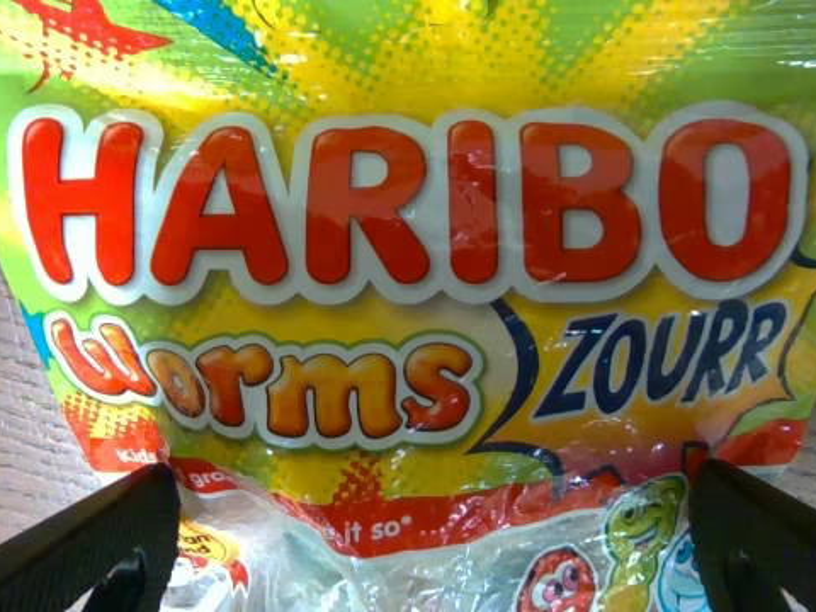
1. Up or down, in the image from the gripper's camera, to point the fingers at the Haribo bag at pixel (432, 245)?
up
